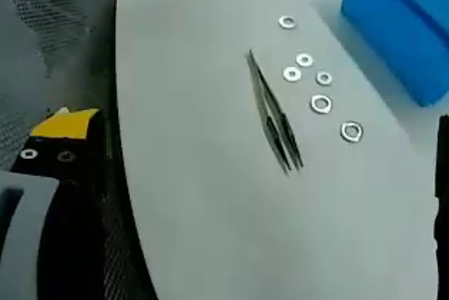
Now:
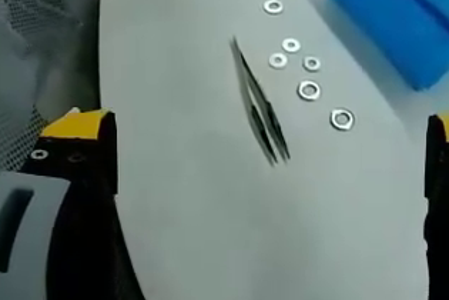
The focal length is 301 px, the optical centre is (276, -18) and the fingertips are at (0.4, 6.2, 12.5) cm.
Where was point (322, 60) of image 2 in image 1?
[334, 75]
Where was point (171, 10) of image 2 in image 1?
[188, 20]
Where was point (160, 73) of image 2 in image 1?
[177, 83]
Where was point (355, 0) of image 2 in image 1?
[366, 19]
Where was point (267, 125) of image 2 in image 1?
[281, 135]
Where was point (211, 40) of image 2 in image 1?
[228, 53]
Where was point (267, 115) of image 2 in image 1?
[282, 126]
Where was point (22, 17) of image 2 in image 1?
[31, 19]
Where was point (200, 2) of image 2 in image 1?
[216, 14]
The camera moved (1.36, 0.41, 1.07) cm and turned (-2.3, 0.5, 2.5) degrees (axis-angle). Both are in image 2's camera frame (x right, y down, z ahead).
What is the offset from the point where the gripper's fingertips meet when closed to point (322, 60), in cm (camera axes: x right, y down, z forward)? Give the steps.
Same point in image 1: (334, 75)
Lens distortion: too large to triangulate
Estimated depth ≈ 26.1 cm
Right of the camera ≈ 4.2 cm
Down from the camera ≈ 7.0 cm
From the fingertips = (right, down, depth) − fingertips = (4.2, 7.0, 26.1) − (0.4, 6.2, 12.5) = (3.8, 0.8, 13.6) cm
Would closing now pinch that exact spot? no
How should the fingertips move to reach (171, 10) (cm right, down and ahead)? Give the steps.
Same point in image 1: (188, 20)
Lens distortion: too large to triangulate
Estimated depth ≈ 29.8 cm
Right of the camera ≈ -10.8 cm
Down from the camera ≈ 2.9 cm
From the fingertips = (right, down, depth) − fingertips = (-10.8, 2.9, 29.8) − (0.4, 6.2, 12.5) = (-11.2, -3.3, 17.3) cm
Would closing now pinch that exact spot? no
